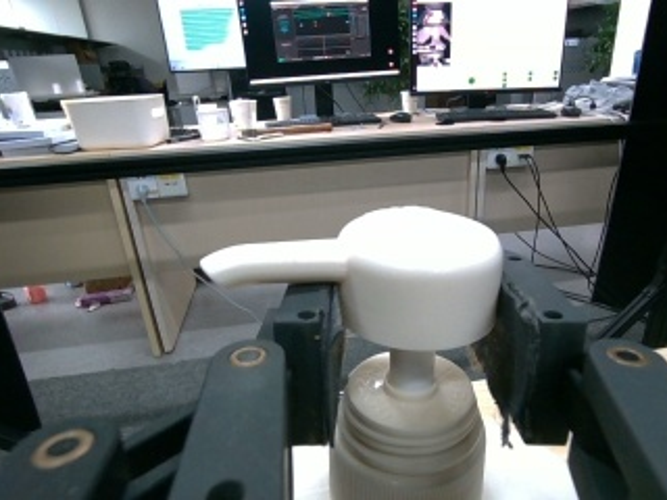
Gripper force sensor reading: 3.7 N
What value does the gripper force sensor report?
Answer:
3.7 N
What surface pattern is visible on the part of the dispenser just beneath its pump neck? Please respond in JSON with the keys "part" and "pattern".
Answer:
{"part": "collar", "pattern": "horizontal ridges"}
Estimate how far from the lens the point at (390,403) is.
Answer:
Approximately 0.10 metres
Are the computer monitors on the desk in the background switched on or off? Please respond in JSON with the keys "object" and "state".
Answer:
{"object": "monitors", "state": "on"}
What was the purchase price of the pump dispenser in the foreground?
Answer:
The price of the pump dispenser cannot be determined from the photo.
